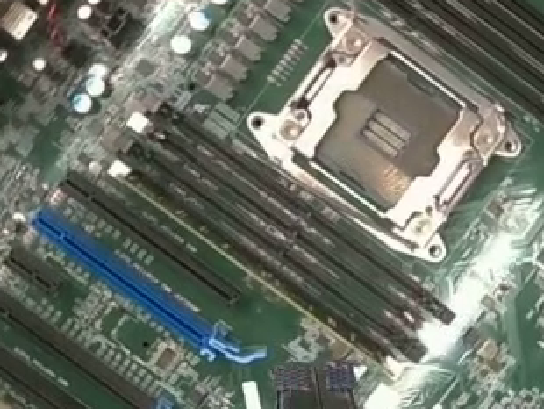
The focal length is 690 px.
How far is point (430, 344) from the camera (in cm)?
30.0
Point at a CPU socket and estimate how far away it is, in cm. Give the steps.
Position in the image: (385, 134)
Endpoints: (307, 77), (466, 192)
Span in the image = √((466 - 307)² + (192 - 77)²) = 196 px
Actual span ≈ 8.5 cm
Depth = focal length × actual span / span in the image = 690 × 8.5 / 196 = 29.9 cm
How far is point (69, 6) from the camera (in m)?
0.301
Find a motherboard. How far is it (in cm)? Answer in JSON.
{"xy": [295, 132], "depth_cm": 29.6}
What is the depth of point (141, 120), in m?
0.283
